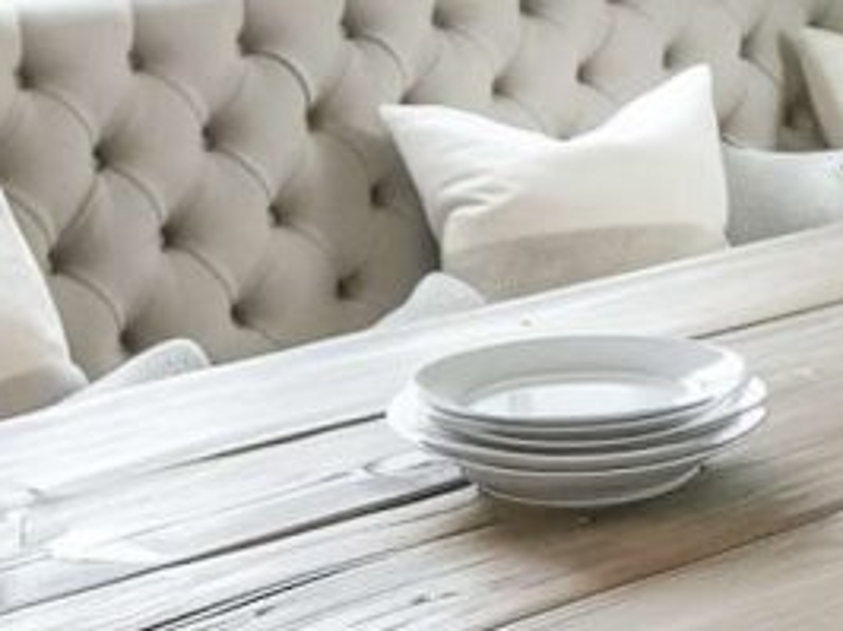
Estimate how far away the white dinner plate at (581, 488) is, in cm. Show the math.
Opposite edges: (463, 480), (703, 475)
Actual span: about 16.2 cm
Apparent span = sqrt((703 - 463)^2 + (480 - 475)^2) = 240 px
Focal length: about 3050 px
Distance = focal length * actual span / apparent span = 3050 * 16.2 / 240 = 205.9 cm
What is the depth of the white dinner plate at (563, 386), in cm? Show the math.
Opposite edges: (413, 392), (747, 392)
Actual span: about 24.0 cm
Apparent span = 747 - 413 = 334 px
Distance = focal length * actual span / apparent span = 3050 * 24.0 / 334 = 219.2 cm
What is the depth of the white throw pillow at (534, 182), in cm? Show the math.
Opposite edges: (413, 191), (725, 152)
Actual span: about 35.8 cm
Apparent span = sqrt((725 - 413)^2 + (191 - 152)^2) = 314 px
Distance = focal length * actual span / apparent span = 3050 * 35.8 / 314 = 347.7 cm
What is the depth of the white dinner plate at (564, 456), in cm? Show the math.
Opposite edges: (387, 423), (761, 423)
Actual span: about 25.3 cm
Apparent span = 761 - 387 = 374 px
Distance = focal length * actual span / apparent span = 3050 * 25.3 / 374 = 206.3 cm
